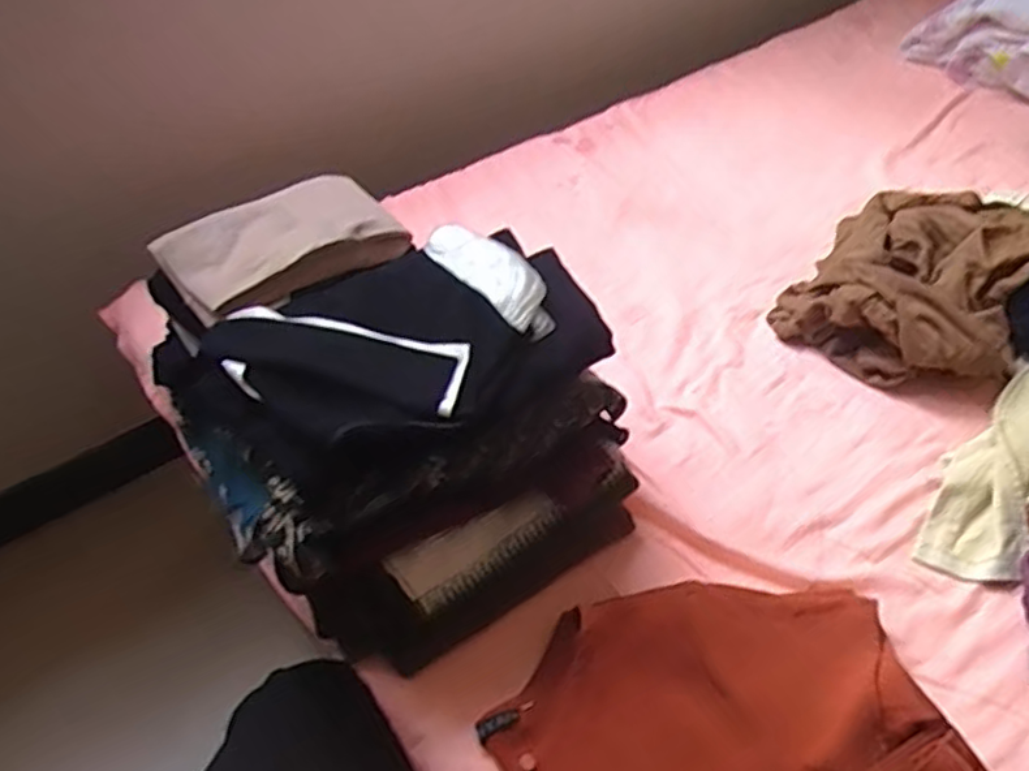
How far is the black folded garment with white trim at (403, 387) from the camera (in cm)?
58.9
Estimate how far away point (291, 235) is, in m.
0.706
